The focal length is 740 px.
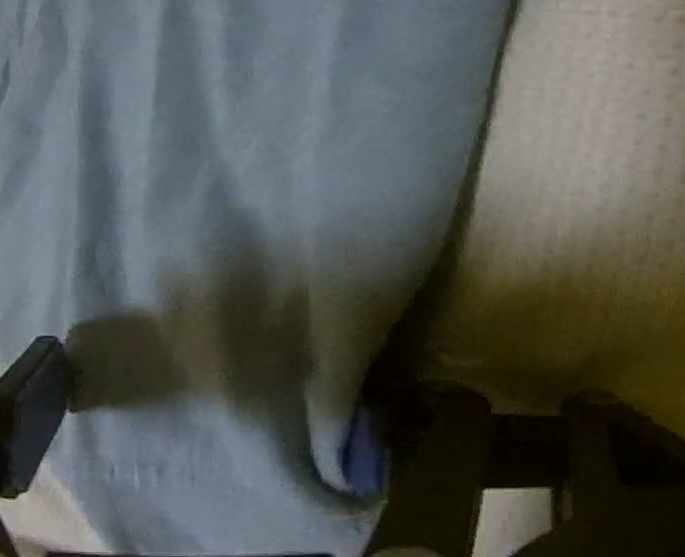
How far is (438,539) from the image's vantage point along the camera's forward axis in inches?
2.82

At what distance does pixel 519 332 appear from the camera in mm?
123

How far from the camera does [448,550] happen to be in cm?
7.0

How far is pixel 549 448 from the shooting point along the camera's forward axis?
9.2 cm

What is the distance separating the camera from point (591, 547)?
2.67 inches

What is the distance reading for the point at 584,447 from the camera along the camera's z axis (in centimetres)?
8.7

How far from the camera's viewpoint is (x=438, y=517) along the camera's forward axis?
75mm
